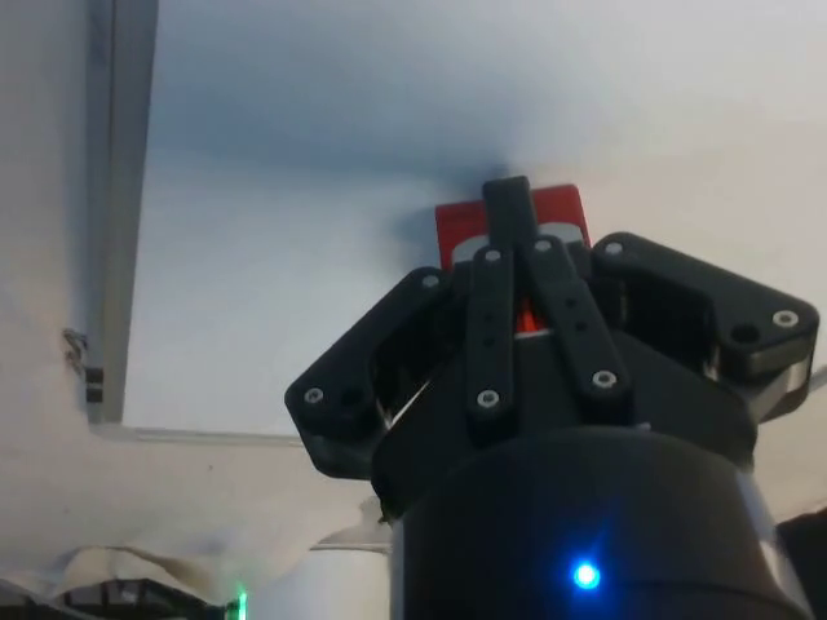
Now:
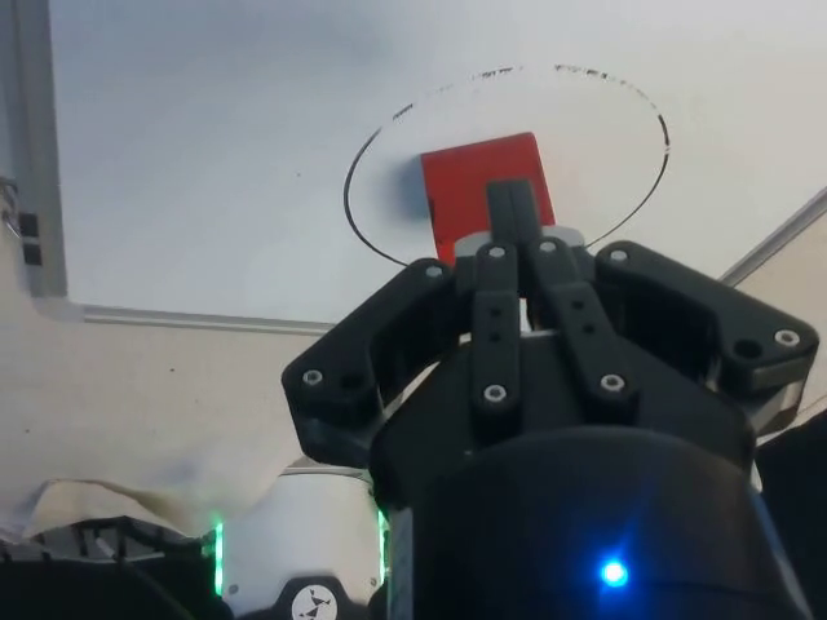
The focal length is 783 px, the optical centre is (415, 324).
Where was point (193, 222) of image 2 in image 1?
[248, 371]
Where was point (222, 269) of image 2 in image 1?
[271, 402]
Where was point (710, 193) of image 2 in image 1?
hidden
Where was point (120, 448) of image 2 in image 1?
[153, 524]
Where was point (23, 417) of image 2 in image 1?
[64, 501]
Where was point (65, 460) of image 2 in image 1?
[99, 532]
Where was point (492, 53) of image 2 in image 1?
hidden
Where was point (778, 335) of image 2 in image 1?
moved
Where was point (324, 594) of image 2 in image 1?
out of view
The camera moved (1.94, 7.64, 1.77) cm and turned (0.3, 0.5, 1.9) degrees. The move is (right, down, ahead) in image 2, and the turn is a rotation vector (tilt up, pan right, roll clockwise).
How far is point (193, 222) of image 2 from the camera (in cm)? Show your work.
Same point in image 1: (248, 371)
Lens distortion: small
With the camera's turn undone = (248, 371) rotated by (-0.3, -0.5, -1.9) degrees = (243, 381)
Parallax in y = 381 - 222 = 159 px
Pixels from centre = 381 - 324 = 57 px
Depth = (focal length * move down - pixels from centre * move ahead) / parallax = (783 * 7.64 - 57 * 1.77) / 159 = (5982.12 - 100.89) / 159 = 5881.23 / 159 = 37.0 cm
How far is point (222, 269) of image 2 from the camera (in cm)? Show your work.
Same point in image 1: (271, 402)
Lens distortion: small
With the camera's turn undone = (271, 402) rotated by (-0.3, -0.5, -1.9) degrees = (267, 411)
Parallax in y = 411 - 269 = 142 px
Pixels from centre = 411 - 324 = 87 px
Depth = (focal length * move down - pixels from centre * move ahead) / parallax = (783 * 7.64 - 87 * 1.77) / 142 = (5982.12 - 153.99) / 142 = 5828.13 / 142 = 41.0 cm
